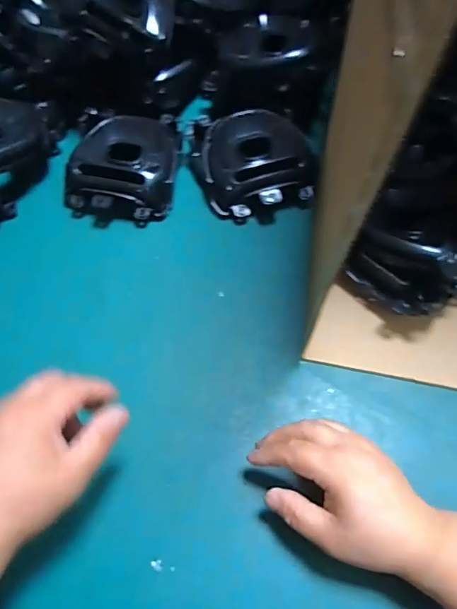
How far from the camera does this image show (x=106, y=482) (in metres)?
0.389

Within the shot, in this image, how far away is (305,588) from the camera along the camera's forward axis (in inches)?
13.75

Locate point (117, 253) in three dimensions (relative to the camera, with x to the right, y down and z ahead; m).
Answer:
(-0.129, -0.059, 0.517)

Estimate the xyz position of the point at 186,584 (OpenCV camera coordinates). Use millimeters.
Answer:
(-33, 220, 349)

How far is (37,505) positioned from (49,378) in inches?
3.47

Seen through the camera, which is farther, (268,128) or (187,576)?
(268,128)

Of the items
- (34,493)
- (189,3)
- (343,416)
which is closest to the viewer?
(34,493)

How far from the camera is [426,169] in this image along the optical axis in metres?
0.457

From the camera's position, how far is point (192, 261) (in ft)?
1.682

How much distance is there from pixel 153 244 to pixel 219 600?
0.357 meters

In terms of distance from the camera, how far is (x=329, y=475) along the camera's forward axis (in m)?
0.317

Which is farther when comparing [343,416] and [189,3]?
[189,3]

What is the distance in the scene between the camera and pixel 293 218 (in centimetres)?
52.6

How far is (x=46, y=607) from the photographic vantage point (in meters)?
0.339

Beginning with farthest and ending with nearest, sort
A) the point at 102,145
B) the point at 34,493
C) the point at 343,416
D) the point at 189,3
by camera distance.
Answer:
the point at 189,3
the point at 102,145
the point at 343,416
the point at 34,493

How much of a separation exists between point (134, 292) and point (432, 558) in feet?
1.191

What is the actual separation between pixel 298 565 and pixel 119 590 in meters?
0.142

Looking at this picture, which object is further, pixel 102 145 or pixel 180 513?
pixel 102 145

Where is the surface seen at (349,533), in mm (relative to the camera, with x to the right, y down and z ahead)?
(84, 158, 306)

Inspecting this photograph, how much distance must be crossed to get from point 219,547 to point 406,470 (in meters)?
0.176

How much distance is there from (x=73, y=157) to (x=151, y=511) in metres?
0.399

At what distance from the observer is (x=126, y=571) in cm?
35.2

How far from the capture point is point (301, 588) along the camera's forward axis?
35.0 centimetres
